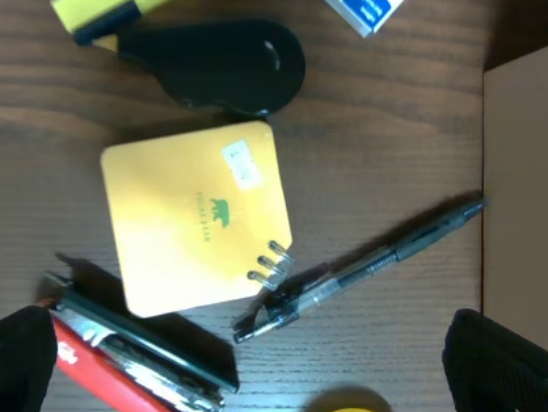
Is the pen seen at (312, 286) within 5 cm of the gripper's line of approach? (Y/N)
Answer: N
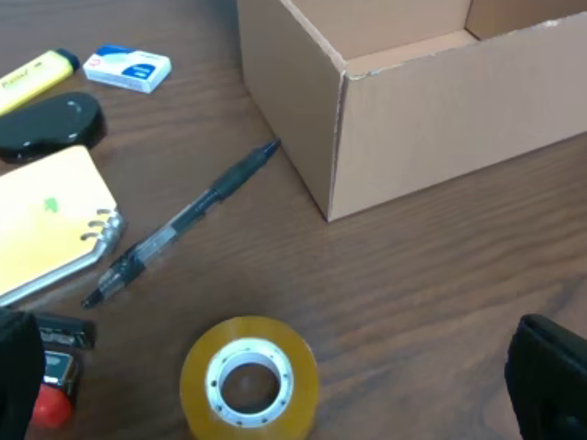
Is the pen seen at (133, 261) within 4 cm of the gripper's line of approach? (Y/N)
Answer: N
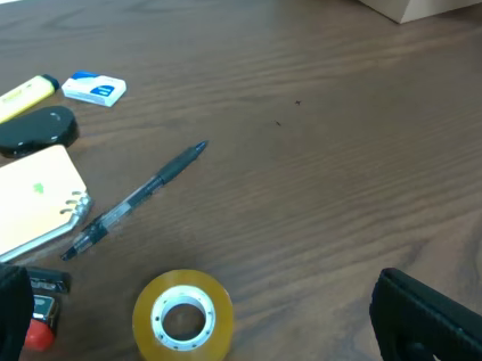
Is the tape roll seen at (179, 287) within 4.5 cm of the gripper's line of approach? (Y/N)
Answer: N
